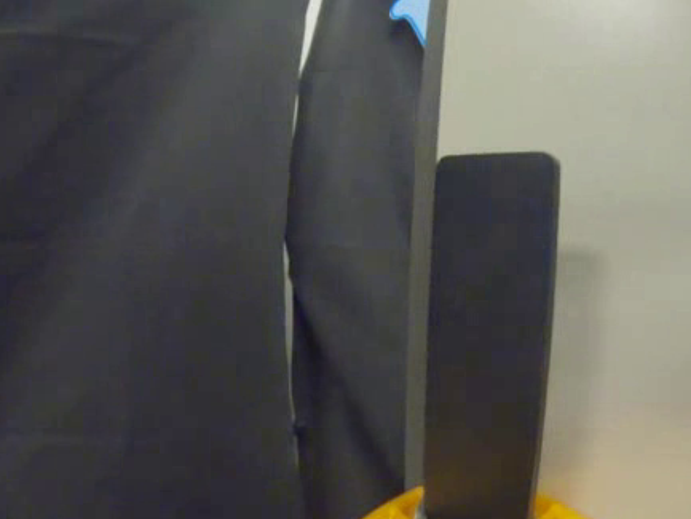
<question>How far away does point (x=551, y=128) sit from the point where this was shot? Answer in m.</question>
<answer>0.14 meters.</answer>
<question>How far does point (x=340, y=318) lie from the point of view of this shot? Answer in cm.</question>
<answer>92 centimeters.</answer>
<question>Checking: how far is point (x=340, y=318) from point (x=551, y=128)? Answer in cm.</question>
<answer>79 centimeters.</answer>
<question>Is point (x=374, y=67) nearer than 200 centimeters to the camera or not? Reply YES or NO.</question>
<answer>YES.</answer>
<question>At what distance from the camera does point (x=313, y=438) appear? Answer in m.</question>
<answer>0.93 meters.</answer>
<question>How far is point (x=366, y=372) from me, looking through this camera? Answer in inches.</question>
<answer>34 inches.</answer>
